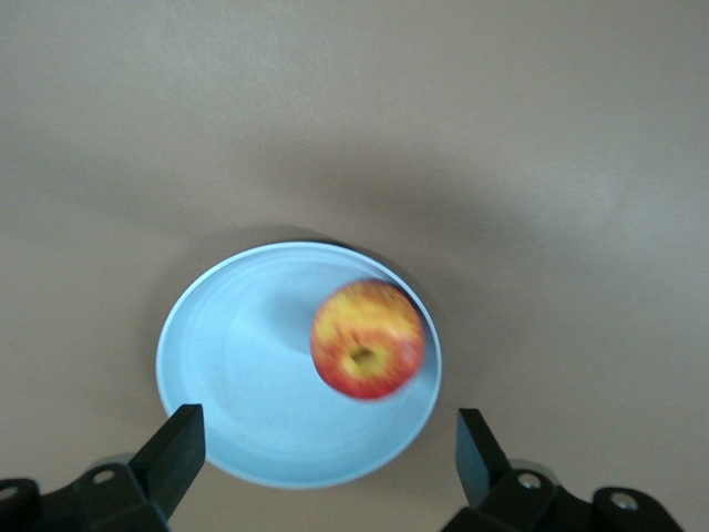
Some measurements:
How far is point (19, 439) from where the picture was taken (inches)? Answer: about 13.2 inches
What distance separates point (352, 184) from the camera (inches)? Answer: about 11.4 inches
So which is further, point (218, 401) or point (452, 90)? Answer: point (218, 401)
